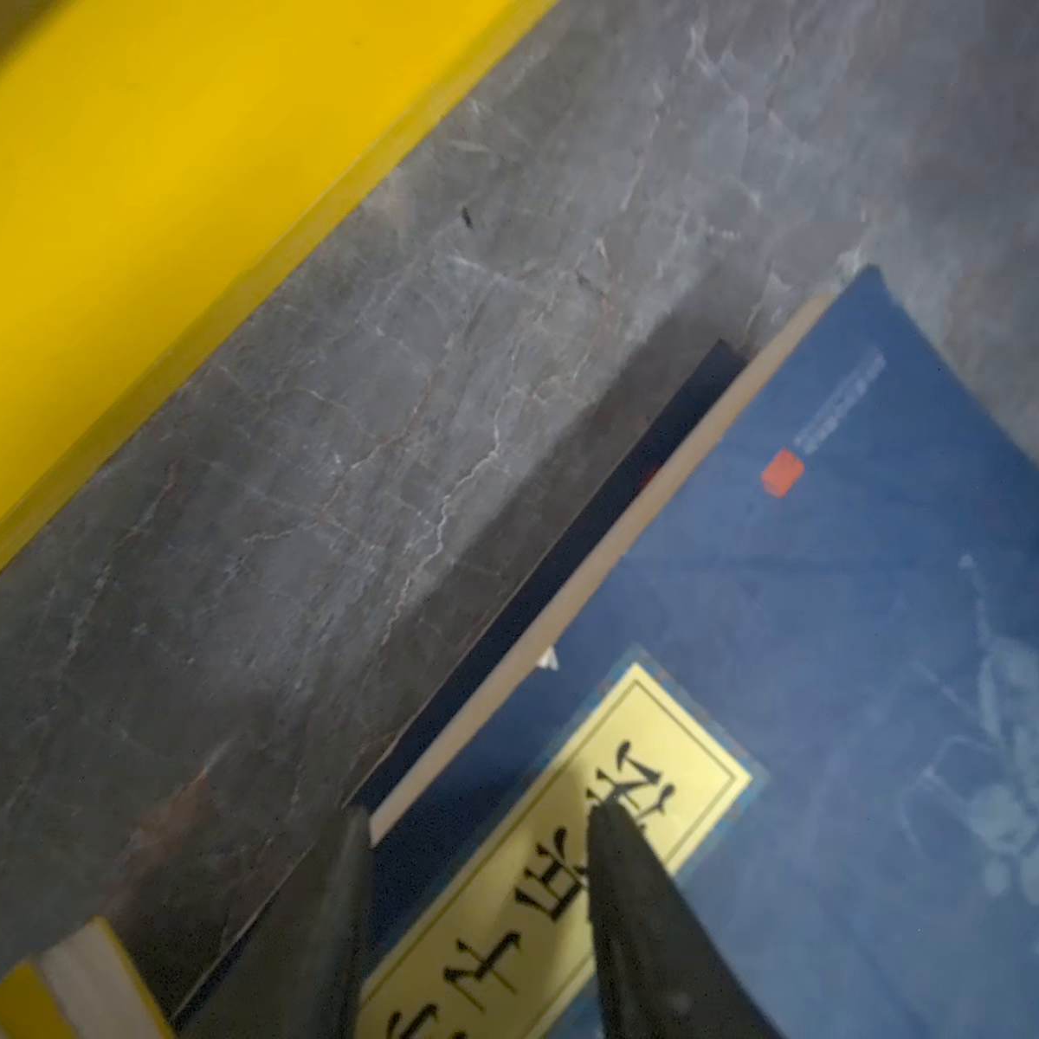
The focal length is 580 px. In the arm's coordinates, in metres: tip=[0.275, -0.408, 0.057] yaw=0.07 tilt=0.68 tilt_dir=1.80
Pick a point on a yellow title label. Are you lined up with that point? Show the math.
Yellow title label: at (490, 964)
Spot straight below the gripper: (466, 838)
Offset right in the image: about 0.004 m
Offset up in the image: about -0.018 m
Image right, in the arm's axes = (cos(yaw), sin(yaw)) = (cos(0.07), sin(0.07)) = (0.998, 0.070)
Image up, in the arm's axes = (-sin(yaw), cos(yaw)) = (-0.070, 0.998)
Move = offset right * image right + offset up * image up = 0.004 * (0.998, 0.070) + (-0.018) * (-0.070, 0.998) = (0.005, -0.018) m
Goal = tip + move = (0.275, -0.408) + (0.005, -0.018) = (0.280, -0.426) m
Distance to move = sqrt(0.005^2 + (-0.018)^2) = 0.019 m
Lined up (within 0.02 m)? 0.019 < 0.02, so yes
